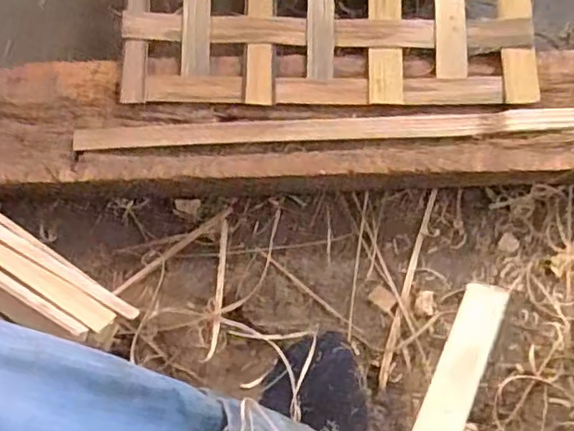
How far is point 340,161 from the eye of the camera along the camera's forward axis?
0.520 m

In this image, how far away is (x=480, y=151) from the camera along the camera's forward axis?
0.518m

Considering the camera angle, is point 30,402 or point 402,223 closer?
point 30,402

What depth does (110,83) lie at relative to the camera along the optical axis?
1.758 feet

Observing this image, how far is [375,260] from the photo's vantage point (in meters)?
0.545

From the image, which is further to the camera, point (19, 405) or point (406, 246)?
point (406, 246)

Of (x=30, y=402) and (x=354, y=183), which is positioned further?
(x=354, y=183)

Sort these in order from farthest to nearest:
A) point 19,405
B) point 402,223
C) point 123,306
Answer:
point 402,223, point 123,306, point 19,405

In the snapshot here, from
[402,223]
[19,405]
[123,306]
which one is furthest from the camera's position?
[402,223]

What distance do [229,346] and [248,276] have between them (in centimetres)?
6.1

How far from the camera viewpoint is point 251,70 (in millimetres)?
533

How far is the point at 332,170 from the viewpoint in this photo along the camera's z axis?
1.706 feet

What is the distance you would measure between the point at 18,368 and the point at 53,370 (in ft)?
0.068

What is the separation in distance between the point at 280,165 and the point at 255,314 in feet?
0.419

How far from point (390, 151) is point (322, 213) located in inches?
3.29

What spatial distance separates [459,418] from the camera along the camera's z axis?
30.4 cm

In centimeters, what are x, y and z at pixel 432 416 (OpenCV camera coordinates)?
(7.1, 9.8, 30.5)

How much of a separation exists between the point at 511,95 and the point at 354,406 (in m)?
0.284

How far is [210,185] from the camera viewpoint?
56.6 cm

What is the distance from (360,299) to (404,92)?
0.179 m

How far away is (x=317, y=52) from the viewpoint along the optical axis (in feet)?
1.756

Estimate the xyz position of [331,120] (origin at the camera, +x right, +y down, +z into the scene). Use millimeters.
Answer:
(37, -79, 526)

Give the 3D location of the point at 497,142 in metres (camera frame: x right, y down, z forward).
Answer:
(0.174, -0.060, 0.521)
